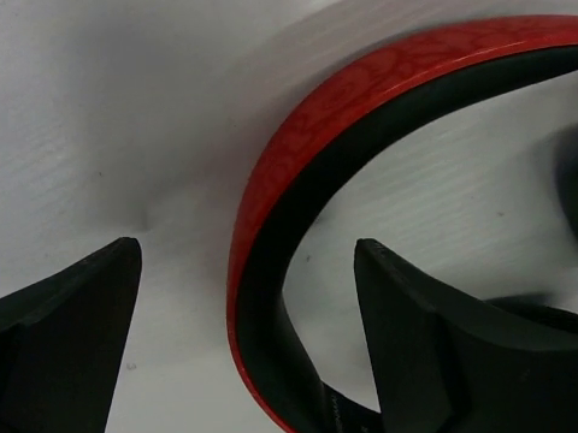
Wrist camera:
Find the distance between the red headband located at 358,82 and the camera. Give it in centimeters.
~12.1 centimeters
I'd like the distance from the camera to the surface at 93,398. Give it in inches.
~4.3 inches
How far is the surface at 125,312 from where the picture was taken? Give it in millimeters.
~133 millimeters
